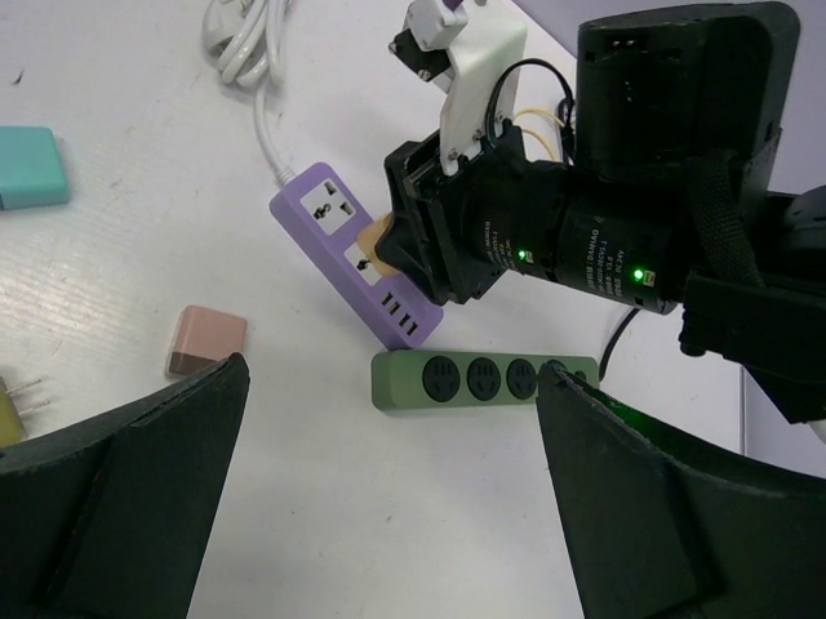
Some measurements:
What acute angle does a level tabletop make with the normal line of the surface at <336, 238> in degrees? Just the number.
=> 85
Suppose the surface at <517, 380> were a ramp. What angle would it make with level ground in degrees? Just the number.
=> 2
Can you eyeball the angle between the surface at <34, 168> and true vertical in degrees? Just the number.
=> 85
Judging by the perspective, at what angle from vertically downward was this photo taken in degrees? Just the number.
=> 35
